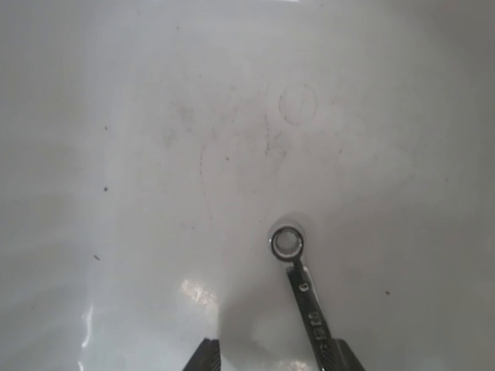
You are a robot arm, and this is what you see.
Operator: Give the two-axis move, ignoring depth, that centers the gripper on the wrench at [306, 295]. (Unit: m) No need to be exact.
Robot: right 0.01, up 0.01
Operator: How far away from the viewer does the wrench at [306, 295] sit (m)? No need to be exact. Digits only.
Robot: 0.10
